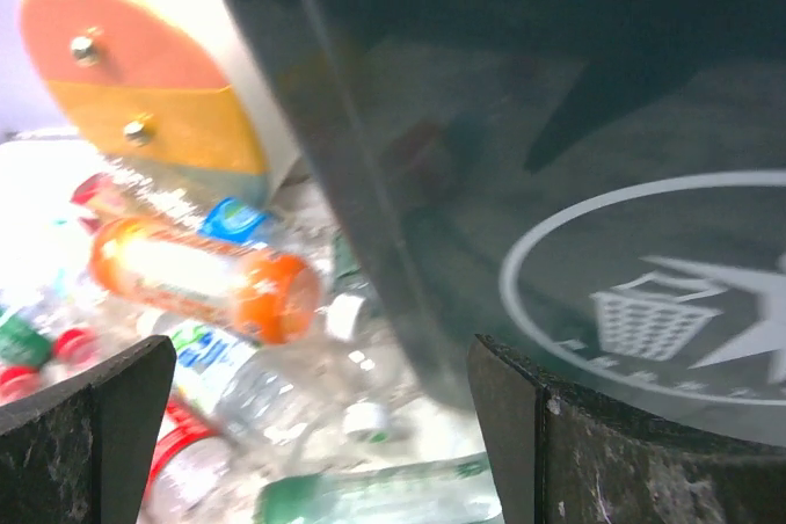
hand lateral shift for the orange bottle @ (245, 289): Left by 54 mm.
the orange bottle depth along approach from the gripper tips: 127 mm.
